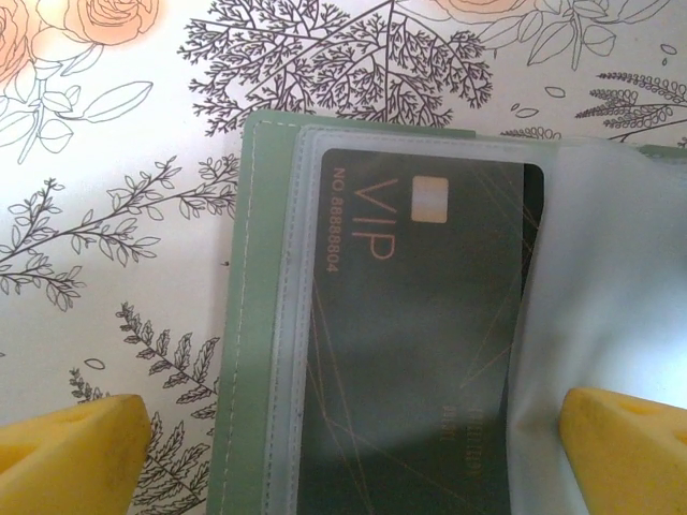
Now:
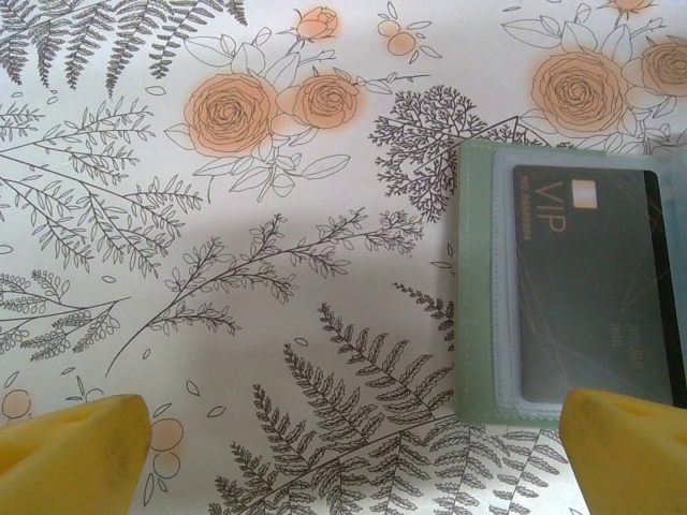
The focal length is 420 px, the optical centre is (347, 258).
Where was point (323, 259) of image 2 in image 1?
[120, 238]
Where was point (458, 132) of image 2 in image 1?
[309, 31]
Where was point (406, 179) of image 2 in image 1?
[235, 108]
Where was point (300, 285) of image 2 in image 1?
[88, 282]
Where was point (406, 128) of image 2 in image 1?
[232, 32]
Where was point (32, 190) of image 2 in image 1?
out of view
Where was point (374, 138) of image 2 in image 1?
[186, 53]
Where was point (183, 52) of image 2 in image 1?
out of view
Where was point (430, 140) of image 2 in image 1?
[269, 46]
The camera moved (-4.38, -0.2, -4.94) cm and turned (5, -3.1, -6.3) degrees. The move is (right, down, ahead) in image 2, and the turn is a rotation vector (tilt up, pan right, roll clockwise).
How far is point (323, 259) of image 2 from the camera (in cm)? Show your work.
Match in image 1: (120, 238)
Lens distortion: small
With the camera's turn undone = (120, 238) rotated by (-5, 3.1, 6.3) degrees = (151, 252)
Parallax in x = 151 − 323 = -172 px
Pixels from centre = 151 − 347 = -196 px
Depth = (focal length × move right − pixels from centre × move ahead) / parallax = (420 × (-4.38) − (-196) × (-4.94)) / (-172) = (-1839.6 − 968.24) / (-172) = -2807.84 / (-172) = 16.3 cm
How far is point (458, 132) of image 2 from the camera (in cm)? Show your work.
Match in image 1: (309, 31)
Lens distortion: small
With the camera's turn undone = (309, 31) rotated by (-5, 3.1, 6.3) degrees = (355, 75)
Parallax in x = 355 − 458 = -103 px
Pixels from centre = 355 − 347 = 8 px
Depth = (focal length × move right − pixels from centre × move ahead) / parallax = (420 × (-4.38) − 8 × (-4.94)) / (-103) = (-1839.6 − (-39.52)) / (-103) = -1800.08 / (-103) = 17.5 cm
